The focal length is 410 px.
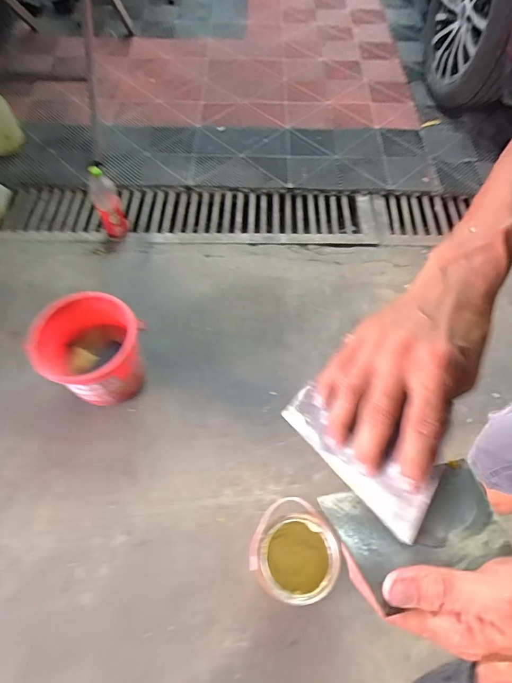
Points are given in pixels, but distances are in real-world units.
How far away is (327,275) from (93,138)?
1106 mm

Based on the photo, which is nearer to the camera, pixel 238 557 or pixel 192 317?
pixel 238 557

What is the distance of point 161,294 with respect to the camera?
1274mm

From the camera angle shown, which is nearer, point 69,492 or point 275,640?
point 275,640

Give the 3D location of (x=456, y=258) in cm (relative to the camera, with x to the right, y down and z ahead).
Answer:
(15.5, -6.4, 31.8)

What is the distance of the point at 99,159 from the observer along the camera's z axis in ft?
5.321

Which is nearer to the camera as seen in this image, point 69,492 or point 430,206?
point 69,492

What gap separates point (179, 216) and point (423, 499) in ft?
4.929

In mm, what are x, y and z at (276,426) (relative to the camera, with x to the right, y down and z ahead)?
(55, 225, 1092)

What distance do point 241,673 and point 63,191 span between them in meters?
1.623

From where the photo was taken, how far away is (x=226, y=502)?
0.991m

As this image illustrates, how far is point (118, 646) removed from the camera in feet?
2.794

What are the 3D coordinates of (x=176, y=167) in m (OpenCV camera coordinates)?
(-0.314, -0.686, 1.626)

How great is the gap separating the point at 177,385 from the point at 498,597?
3.198ft

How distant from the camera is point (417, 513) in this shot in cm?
28.3

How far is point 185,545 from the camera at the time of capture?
94.4 centimetres

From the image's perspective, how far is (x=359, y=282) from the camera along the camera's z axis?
1.352 meters

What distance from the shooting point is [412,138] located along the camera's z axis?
5.866ft

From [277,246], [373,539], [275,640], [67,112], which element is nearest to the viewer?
[373,539]

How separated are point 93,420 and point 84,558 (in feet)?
1.051

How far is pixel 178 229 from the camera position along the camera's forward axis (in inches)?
63.28

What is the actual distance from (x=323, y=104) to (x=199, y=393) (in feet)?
4.885

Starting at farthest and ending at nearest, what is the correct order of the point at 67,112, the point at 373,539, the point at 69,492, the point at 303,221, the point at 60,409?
the point at 67,112 → the point at 303,221 → the point at 60,409 → the point at 69,492 → the point at 373,539
